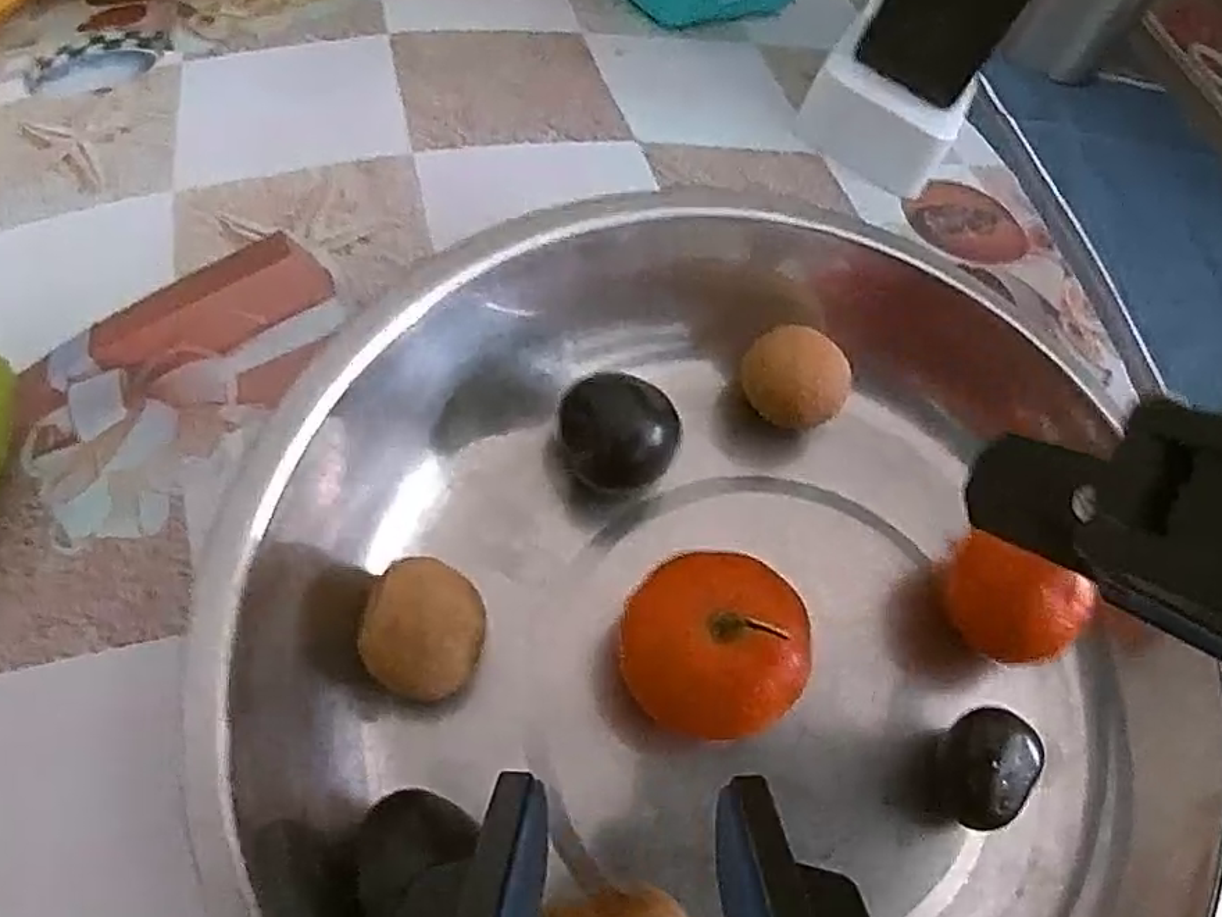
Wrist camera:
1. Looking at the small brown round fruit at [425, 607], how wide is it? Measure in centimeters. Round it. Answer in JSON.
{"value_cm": 2}
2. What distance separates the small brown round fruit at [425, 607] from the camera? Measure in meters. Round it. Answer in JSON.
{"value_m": 0.15}
